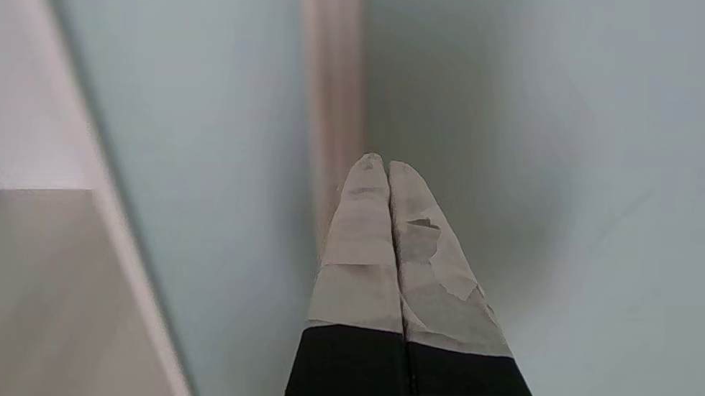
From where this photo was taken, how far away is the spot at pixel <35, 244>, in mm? 720 millimeters
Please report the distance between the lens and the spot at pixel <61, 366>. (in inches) 21.1 inches
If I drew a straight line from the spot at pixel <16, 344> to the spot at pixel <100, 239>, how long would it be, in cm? 21.0 centimeters
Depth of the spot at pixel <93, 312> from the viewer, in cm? 60.7 centimeters
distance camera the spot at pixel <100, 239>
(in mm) 734 millimeters
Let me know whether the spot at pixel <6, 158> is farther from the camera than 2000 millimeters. nope
